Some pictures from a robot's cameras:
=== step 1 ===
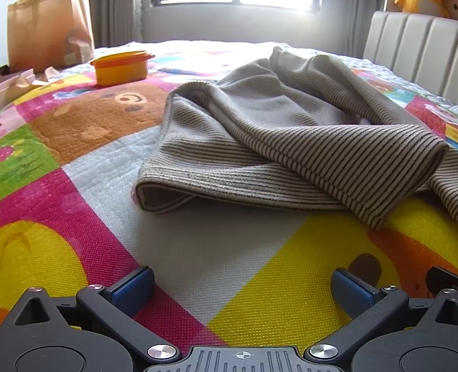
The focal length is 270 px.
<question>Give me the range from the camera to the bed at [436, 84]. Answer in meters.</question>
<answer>0.730</answer>
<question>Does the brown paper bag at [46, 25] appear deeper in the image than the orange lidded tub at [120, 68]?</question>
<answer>yes</answer>
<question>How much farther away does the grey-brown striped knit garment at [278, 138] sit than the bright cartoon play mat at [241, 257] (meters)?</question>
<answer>0.047</answer>
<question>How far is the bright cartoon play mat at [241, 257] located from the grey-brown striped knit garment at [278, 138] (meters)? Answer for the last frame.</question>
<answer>0.095</answer>
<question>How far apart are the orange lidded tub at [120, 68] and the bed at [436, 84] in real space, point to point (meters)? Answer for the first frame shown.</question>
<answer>0.996</answer>
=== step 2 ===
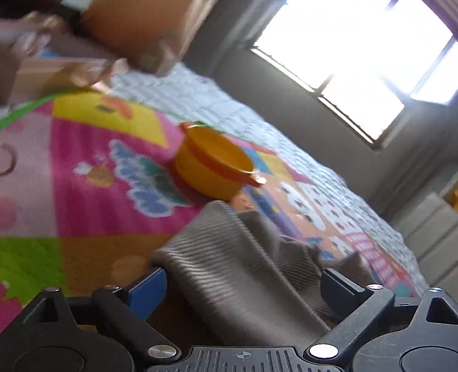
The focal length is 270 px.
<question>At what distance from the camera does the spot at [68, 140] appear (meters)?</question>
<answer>0.277</answer>
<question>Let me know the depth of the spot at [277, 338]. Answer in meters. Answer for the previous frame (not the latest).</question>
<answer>0.113</answer>
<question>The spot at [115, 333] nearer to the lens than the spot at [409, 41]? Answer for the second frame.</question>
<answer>yes</answer>
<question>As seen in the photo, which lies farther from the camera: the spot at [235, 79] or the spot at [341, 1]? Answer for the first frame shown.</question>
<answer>spot at [341, 1]</answer>
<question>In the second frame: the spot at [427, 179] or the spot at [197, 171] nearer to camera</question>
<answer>spot at [197, 171]</answer>
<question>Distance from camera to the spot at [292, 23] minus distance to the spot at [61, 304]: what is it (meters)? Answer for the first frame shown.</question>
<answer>1.820</answer>
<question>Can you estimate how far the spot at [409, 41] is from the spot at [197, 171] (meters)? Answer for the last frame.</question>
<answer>2.357</answer>
